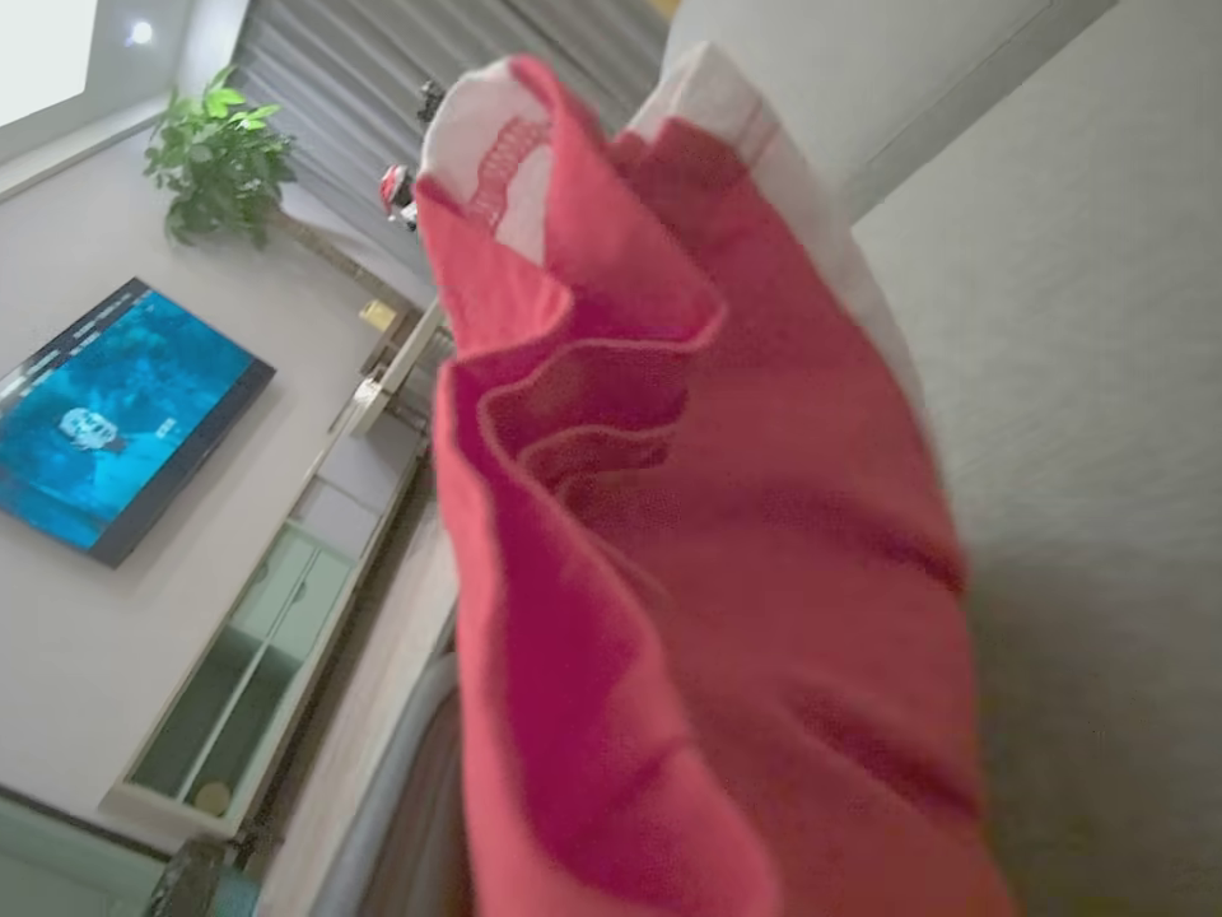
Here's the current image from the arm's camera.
How far from the camera would you say the plant is? Use centimetres.
291 cm

How far from the camera would you say the television is? Use centimetres.
232 cm

What does the television measure across? Use centimetres.
73 cm

